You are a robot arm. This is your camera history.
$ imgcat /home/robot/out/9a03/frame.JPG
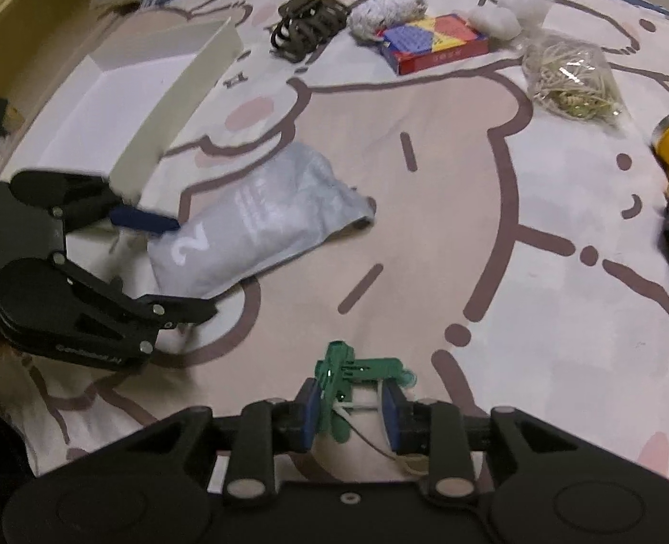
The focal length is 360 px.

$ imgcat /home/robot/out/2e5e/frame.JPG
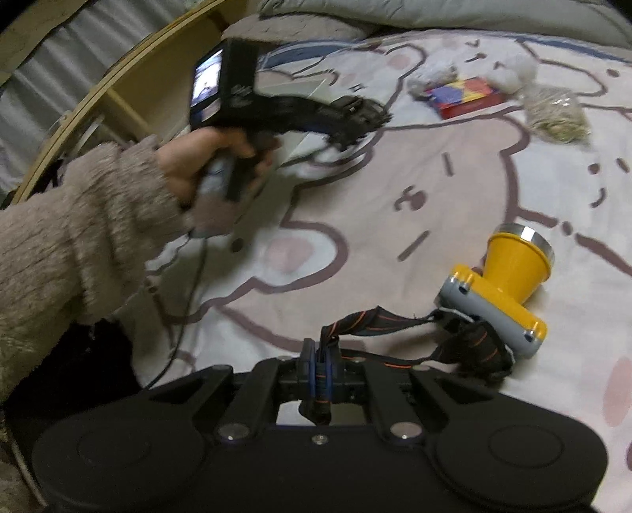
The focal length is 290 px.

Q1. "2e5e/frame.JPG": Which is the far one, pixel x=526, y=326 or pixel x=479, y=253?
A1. pixel x=479, y=253

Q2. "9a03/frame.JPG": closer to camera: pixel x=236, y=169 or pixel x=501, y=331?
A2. pixel x=501, y=331

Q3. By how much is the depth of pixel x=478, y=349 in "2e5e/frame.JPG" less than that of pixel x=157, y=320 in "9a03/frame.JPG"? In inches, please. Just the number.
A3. 1.0

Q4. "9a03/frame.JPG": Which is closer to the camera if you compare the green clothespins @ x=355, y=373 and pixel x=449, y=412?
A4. pixel x=449, y=412

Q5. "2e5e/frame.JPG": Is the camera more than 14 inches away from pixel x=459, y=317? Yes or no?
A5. No.

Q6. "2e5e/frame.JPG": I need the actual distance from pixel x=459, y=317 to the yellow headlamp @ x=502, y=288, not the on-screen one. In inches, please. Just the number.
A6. 1.2

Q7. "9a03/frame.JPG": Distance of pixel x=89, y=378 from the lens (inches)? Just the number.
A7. 9.0

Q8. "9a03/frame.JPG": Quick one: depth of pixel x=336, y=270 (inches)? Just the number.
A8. 8.4

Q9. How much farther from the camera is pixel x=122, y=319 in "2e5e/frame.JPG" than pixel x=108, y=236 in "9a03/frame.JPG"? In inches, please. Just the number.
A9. 2.8

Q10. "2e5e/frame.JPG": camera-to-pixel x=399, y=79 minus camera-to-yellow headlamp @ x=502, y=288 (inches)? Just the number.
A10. 9.2

